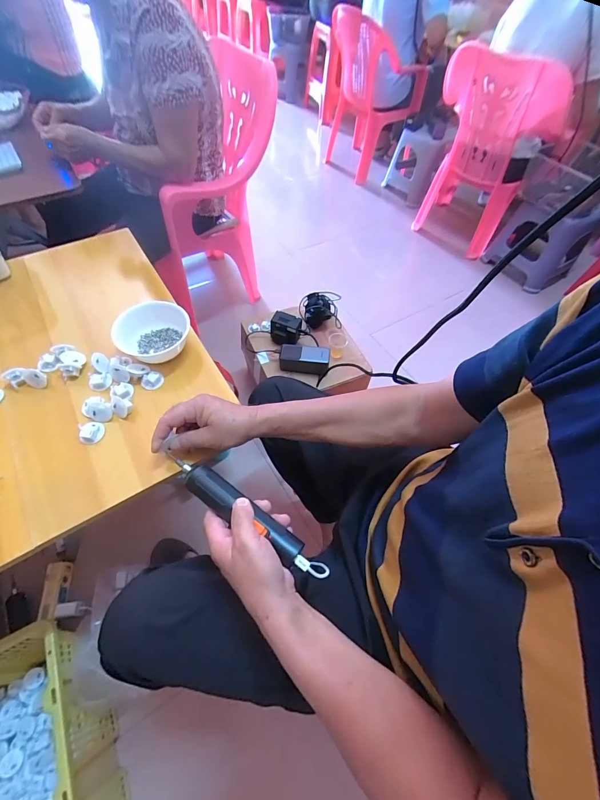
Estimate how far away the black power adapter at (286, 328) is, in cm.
90.6
